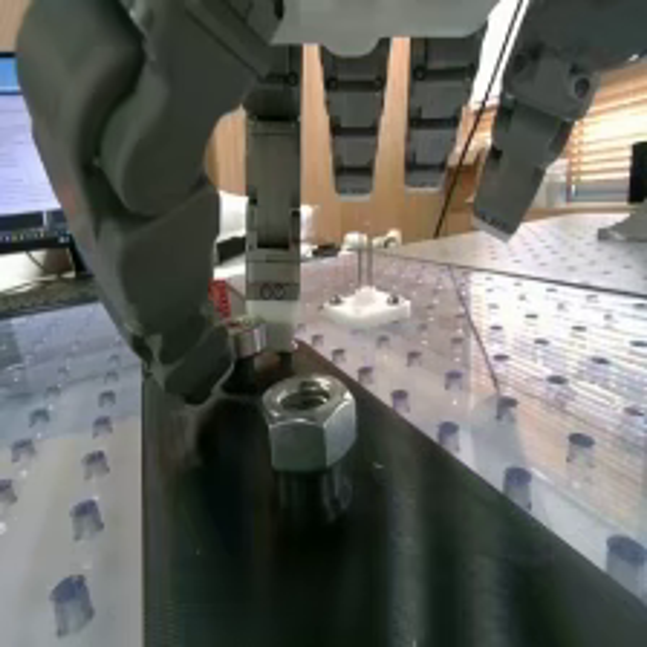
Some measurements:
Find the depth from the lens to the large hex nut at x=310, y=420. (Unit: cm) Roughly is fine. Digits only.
8
